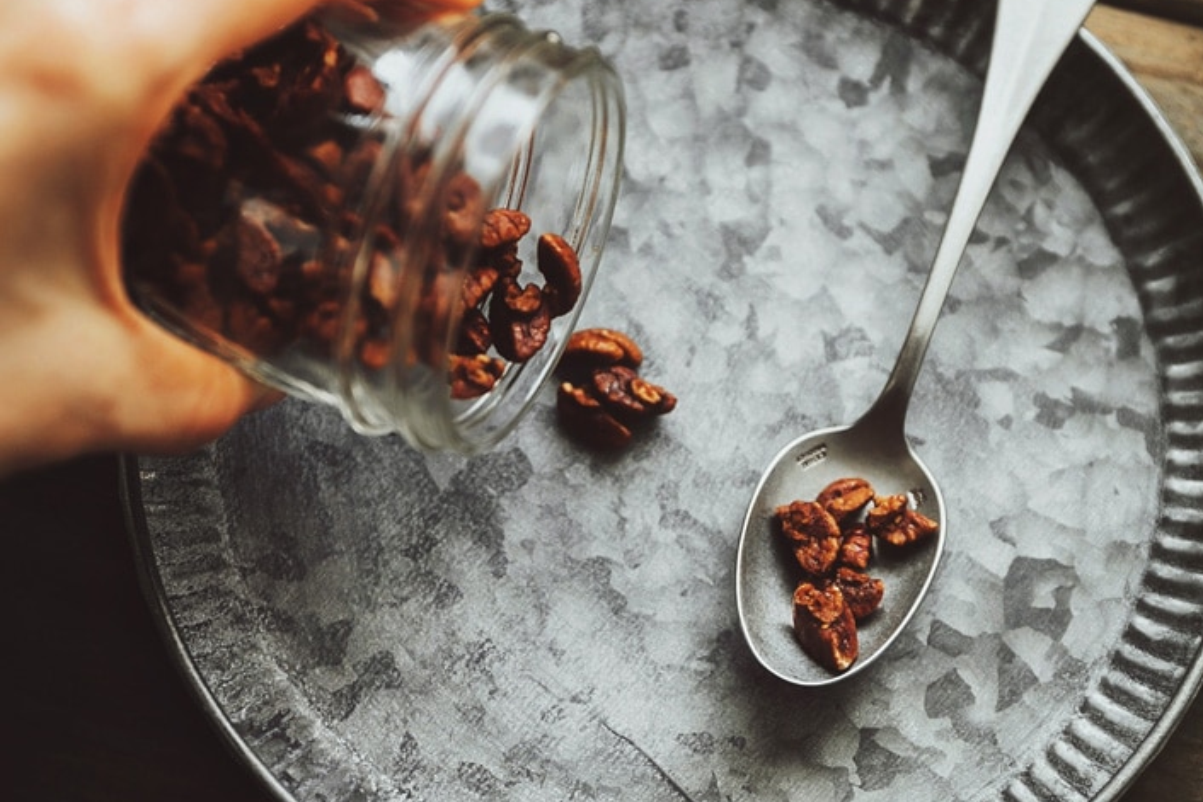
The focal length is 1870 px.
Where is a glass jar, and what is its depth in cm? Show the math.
Position in the image: (384, 213)
Edge pixels: (125, 257), (619, 176)
Span in the image = √((619 - 125)² + (257 - 176)²) = 501 px
Real span ≈ 10.2 cm
Depth = focal length × real span / span in the image = 1870 × 10.2 / 501 = 38.1 cm
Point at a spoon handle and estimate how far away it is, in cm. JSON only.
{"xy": [1007, 99], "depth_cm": 45.6}
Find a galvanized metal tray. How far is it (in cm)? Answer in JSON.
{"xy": [774, 319], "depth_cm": 46.1}
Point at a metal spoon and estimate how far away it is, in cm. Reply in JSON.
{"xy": [880, 435], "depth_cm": 45.2}
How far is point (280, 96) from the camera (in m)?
0.377
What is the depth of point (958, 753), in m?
0.445
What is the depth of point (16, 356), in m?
0.354
